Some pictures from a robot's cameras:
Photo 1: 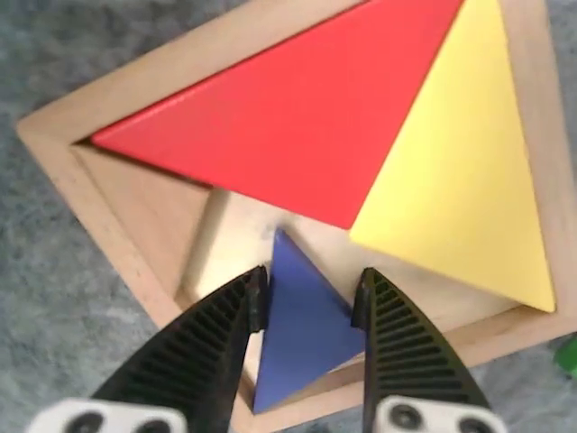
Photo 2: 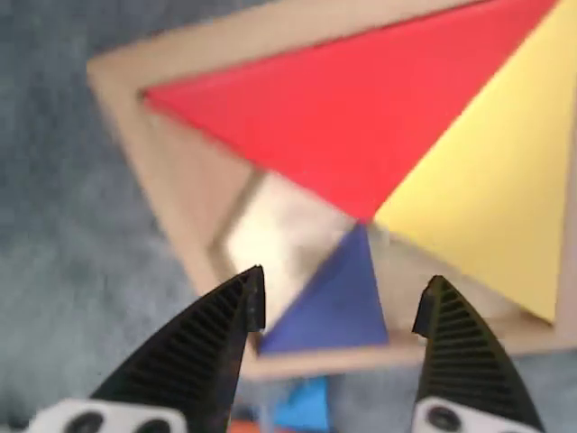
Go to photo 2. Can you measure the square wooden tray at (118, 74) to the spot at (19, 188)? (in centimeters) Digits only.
5.7

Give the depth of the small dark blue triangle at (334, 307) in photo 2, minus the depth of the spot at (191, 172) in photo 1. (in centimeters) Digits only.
3.8

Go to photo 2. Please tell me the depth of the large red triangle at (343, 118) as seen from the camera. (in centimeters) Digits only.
11.4

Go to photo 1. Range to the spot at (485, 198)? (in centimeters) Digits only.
11.9

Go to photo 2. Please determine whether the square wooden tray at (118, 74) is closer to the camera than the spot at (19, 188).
yes

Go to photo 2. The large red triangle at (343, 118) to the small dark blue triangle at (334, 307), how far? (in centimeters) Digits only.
6.9

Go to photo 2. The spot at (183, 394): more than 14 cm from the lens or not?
no

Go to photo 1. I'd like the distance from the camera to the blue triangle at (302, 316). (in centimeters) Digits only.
13.0

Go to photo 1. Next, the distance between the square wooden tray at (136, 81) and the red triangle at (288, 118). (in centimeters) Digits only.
3.9

